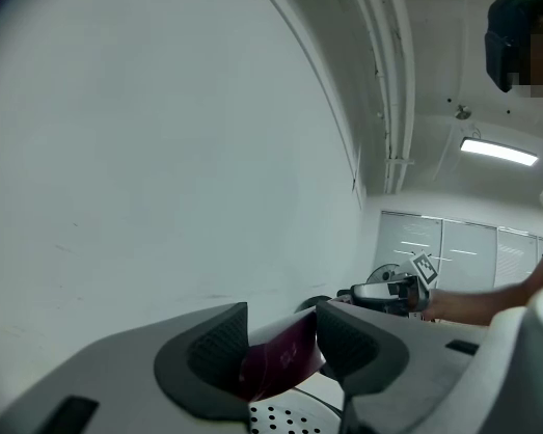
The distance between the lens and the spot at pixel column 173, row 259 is 11.2 inches.
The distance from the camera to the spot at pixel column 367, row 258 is 87.5 inches.
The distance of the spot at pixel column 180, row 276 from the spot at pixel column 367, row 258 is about 104.4 inches.
